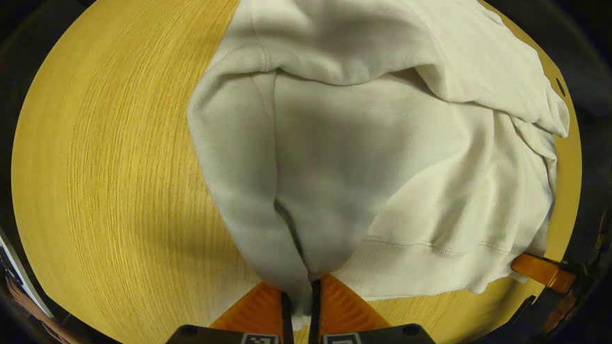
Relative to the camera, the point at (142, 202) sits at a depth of 133 millimeters.
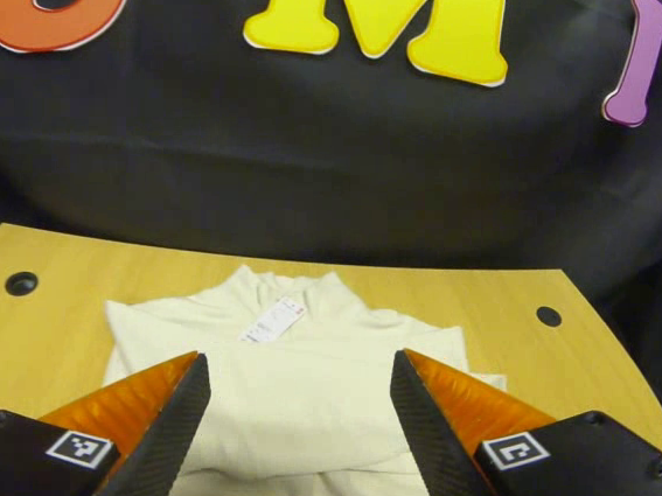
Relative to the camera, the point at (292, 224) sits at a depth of 544 millimeters.
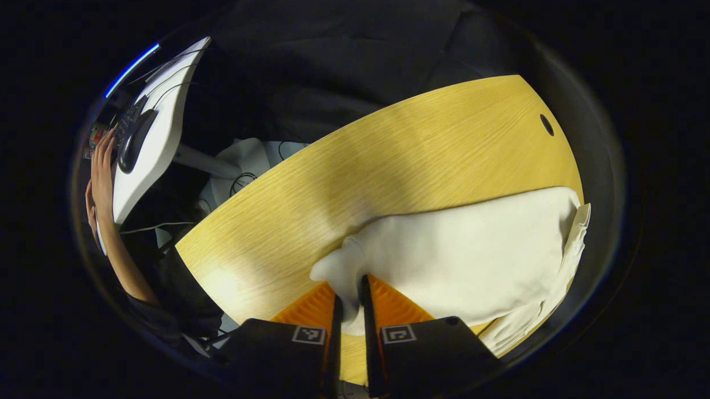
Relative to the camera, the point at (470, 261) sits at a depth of 144 millimeters.
